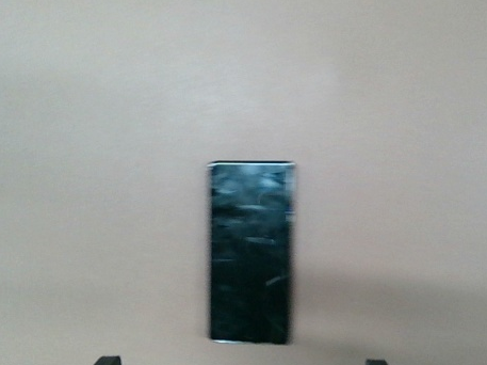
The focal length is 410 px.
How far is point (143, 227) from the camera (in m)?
0.365
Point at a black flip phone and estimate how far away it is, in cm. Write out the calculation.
Location: (252, 191)
Endpoints: (252, 161), (252, 342)
Span in pixels = 342 - 161 = 181 px
Real span ~ 15.9 cm
Distance = focal length * real span / span in pixels = 410 * 15.9 / 181 = 36.0 cm
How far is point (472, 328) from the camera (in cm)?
35.9
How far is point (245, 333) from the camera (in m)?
0.366
